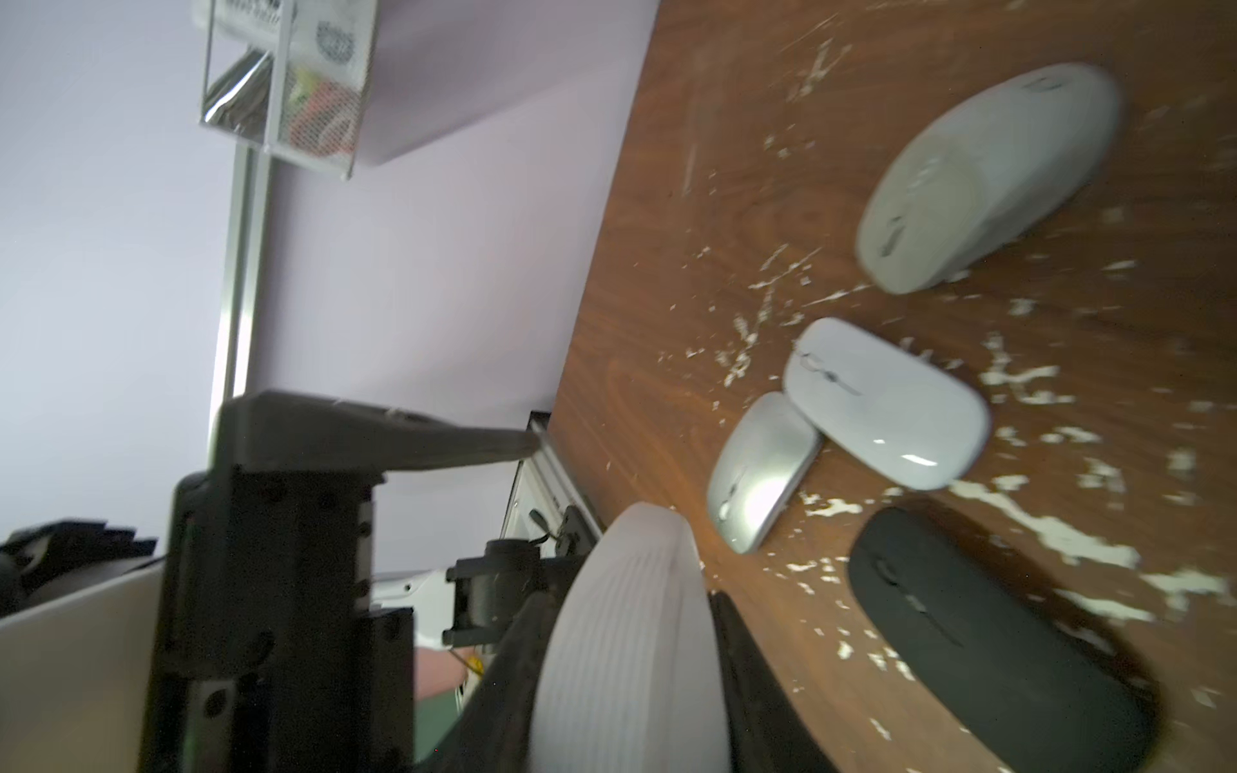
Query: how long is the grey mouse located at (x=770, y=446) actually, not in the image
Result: 99 mm
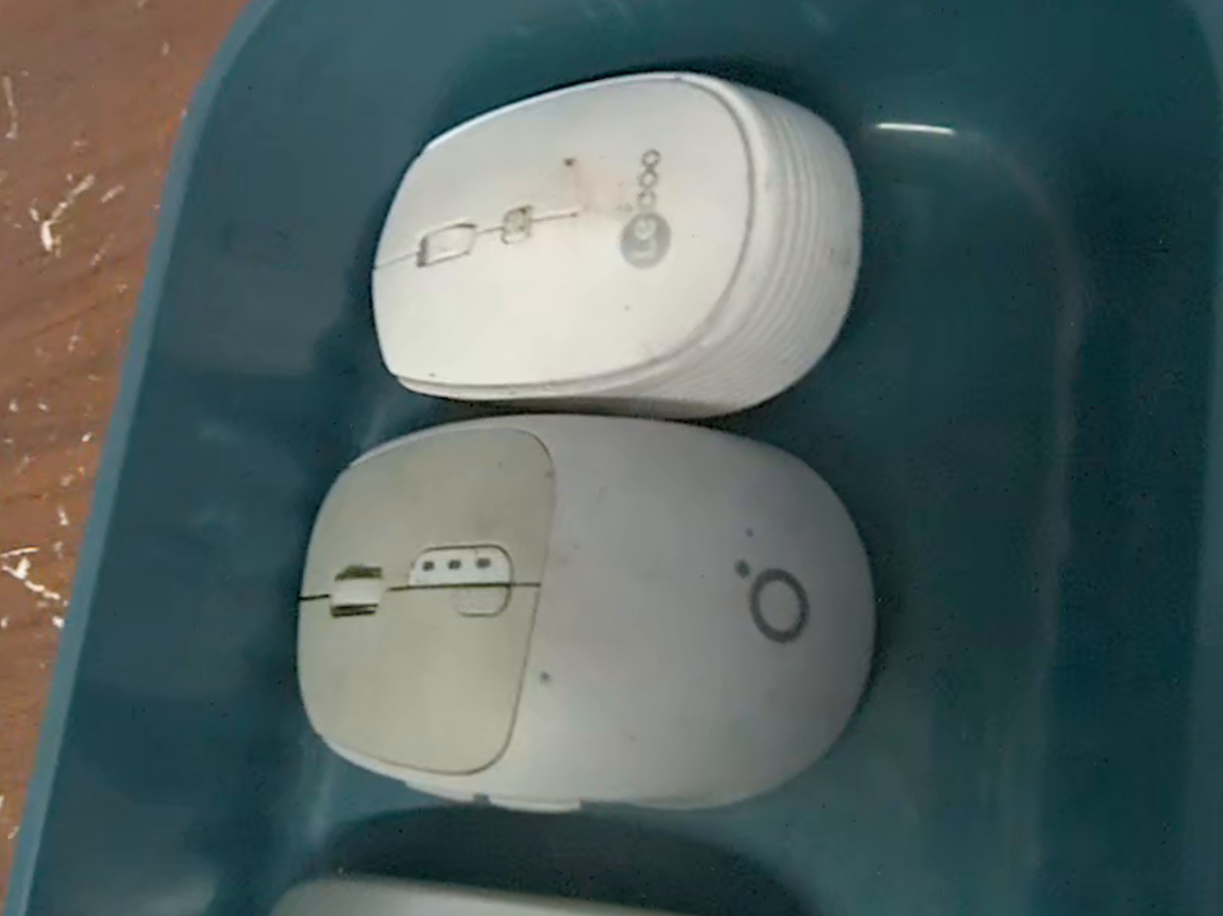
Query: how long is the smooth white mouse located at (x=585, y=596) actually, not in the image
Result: 104 mm
